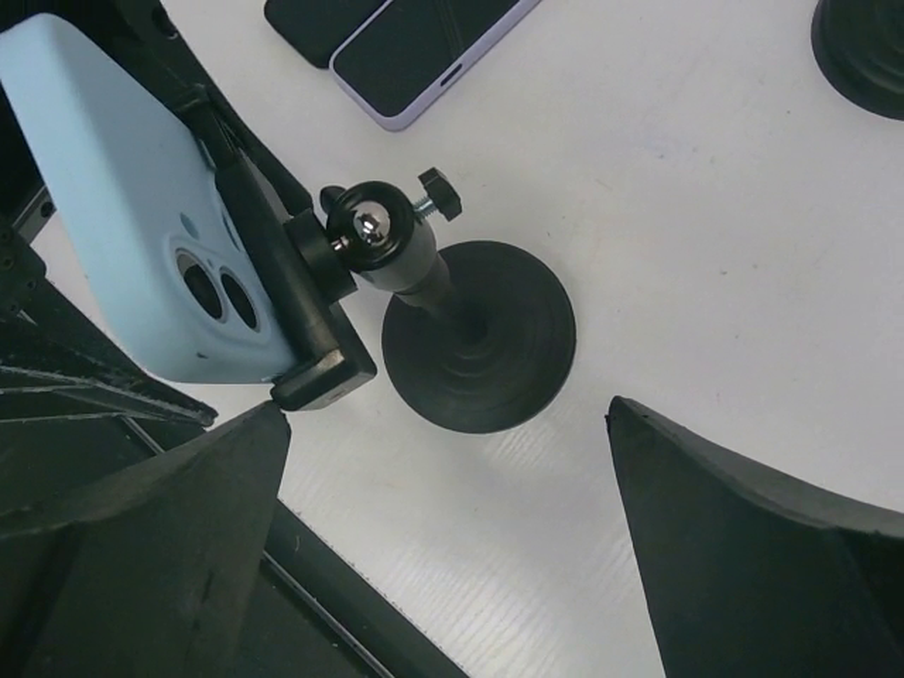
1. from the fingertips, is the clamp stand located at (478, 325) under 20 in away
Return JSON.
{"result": true}
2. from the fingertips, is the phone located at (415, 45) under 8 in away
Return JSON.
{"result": false}
